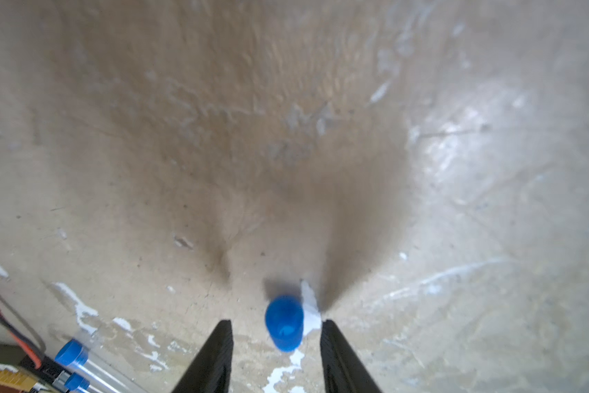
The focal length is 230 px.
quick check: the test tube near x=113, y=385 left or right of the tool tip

Easy: left.

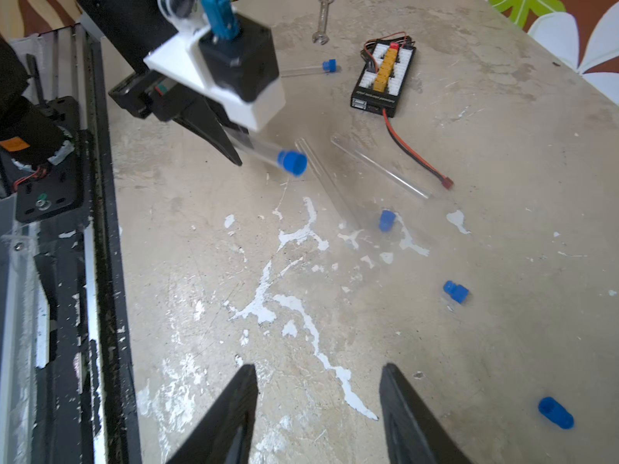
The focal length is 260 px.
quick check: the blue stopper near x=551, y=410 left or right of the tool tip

Easy: right.

